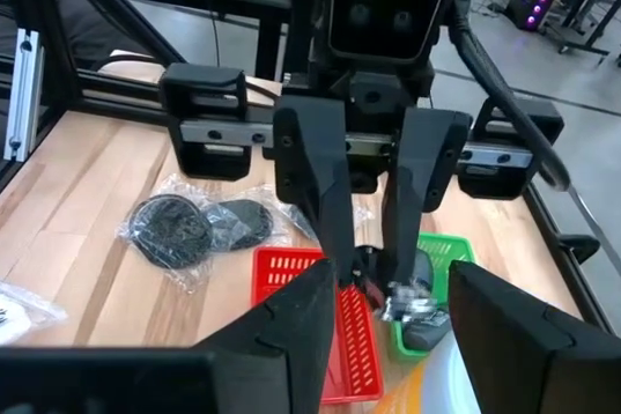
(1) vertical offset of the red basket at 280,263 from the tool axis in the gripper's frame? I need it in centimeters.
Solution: down by 14.2cm
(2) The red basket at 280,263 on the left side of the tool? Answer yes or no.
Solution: yes
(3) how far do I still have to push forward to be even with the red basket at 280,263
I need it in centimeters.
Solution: about 25.9cm
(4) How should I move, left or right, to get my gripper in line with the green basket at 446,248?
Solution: right
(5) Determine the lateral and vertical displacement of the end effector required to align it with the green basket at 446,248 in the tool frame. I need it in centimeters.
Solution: right by 10.3cm and down by 16.0cm
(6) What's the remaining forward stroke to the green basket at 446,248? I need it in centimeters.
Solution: about 33.1cm
